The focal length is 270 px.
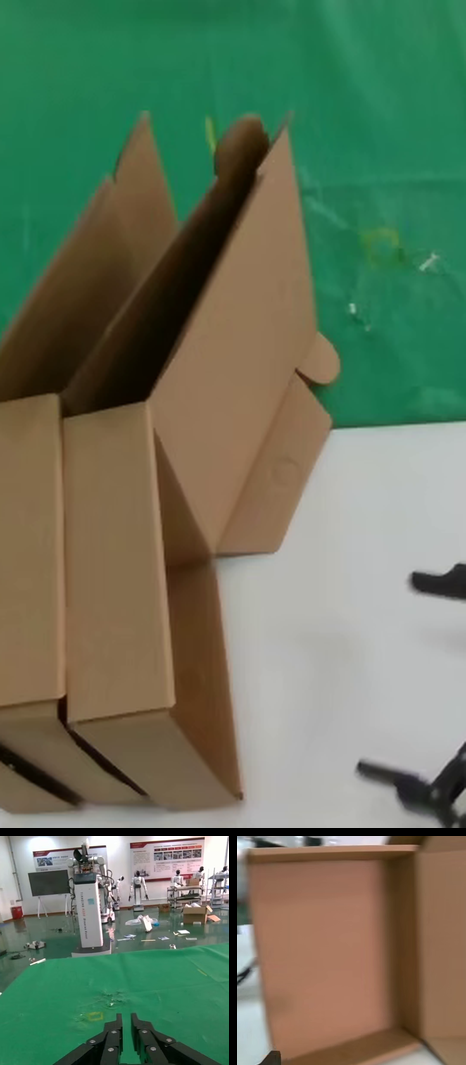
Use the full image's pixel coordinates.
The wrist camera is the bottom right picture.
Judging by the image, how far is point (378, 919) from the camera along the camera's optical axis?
0.343 m

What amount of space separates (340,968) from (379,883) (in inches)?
4.61

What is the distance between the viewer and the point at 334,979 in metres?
0.328

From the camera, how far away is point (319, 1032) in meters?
0.329

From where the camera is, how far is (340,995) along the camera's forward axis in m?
0.335

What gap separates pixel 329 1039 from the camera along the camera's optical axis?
337 millimetres

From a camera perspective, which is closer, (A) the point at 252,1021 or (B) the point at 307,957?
(B) the point at 307,957

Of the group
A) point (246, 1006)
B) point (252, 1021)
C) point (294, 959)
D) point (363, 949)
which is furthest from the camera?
point (246, 1006)

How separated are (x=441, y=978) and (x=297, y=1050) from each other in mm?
198

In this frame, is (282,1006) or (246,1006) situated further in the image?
(246,1006)

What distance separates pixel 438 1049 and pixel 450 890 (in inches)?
7.83

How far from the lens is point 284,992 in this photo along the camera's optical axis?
11.90 inches

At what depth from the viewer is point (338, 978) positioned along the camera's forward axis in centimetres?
33.0

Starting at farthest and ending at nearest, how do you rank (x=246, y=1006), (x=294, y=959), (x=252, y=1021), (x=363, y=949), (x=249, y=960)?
1. (x=249, y=960)
2. (x=246, y=1006)
3. (x=252, y=1021)
4. (x=363, y=949)
5. (x=294, y=959)

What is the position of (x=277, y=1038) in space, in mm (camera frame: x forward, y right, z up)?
(306, -84, -101)

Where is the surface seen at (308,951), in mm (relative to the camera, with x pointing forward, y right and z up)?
(308, -49, -1)

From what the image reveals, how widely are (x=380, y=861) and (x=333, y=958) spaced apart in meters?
0.133

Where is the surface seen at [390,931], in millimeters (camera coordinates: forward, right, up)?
(354, 52, 25)

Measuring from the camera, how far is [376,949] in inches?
13.75

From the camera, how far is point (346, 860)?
310 mm

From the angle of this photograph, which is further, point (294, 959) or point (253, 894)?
point (294, 959)

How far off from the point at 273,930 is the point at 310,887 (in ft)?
0.207

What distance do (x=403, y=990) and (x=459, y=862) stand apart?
0.588ft
